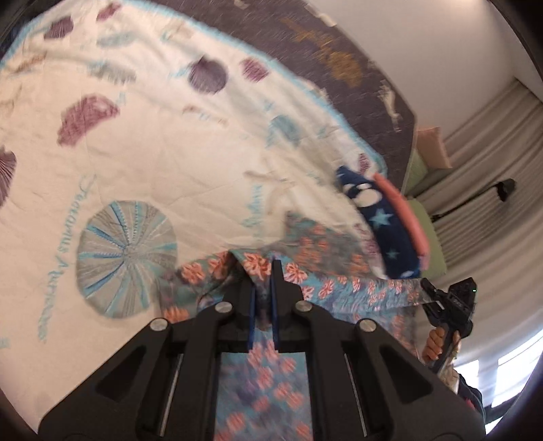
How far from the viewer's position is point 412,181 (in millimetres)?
1140

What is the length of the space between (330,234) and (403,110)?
3.654 feet

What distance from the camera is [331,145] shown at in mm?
618

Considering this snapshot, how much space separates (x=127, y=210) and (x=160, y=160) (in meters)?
0.072

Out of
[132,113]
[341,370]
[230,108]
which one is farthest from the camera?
[230,108]

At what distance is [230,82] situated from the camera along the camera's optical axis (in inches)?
16.59

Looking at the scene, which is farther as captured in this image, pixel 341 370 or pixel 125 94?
pixel 125 94

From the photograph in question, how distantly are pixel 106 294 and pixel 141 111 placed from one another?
244 mm

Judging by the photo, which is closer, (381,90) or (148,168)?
(148,168)

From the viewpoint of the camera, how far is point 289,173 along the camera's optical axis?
1.090 feet

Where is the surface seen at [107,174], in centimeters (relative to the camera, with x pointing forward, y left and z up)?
(17.5, 16.6, 4.4)

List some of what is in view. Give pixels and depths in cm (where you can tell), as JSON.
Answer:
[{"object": "seashell bedspread", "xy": [163, 163], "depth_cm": 20.9}, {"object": "teal floral garment", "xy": [325, 268], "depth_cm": 26.0}, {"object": "dark mattress", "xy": [339, 57], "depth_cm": 66.5}, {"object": "floor lamp", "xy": [502, 188]}]

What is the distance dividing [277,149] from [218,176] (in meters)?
0.251

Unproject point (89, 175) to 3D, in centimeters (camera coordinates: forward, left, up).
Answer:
(16.4, 18.8, 4.3)

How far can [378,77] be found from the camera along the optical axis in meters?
0.780

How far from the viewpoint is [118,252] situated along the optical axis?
146 millimetres

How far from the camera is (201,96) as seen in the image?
388 millimetres

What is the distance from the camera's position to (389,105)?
2.741 ft
